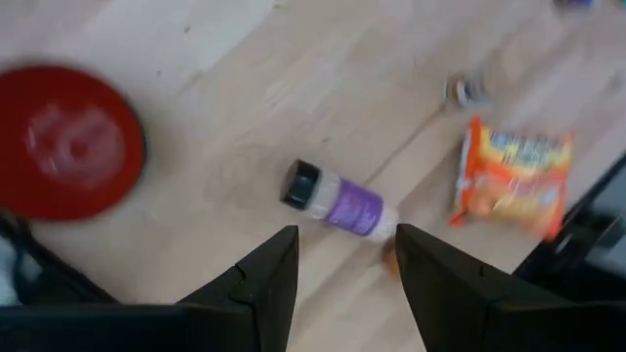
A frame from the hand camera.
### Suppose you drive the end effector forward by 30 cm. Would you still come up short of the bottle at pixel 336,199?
Nope

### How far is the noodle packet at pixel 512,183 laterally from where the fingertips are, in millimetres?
Right: 189 mm

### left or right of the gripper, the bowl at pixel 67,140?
Left

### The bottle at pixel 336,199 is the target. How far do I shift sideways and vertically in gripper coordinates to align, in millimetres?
Right: 9 mm; down: 60 mm

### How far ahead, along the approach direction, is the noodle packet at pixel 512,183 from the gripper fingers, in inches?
8.0 in

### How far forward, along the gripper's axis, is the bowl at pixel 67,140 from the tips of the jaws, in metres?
0.139 m

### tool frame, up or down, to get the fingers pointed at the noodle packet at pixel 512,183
Down

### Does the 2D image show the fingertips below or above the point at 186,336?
Above

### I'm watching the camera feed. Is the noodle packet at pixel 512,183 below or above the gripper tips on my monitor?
Above

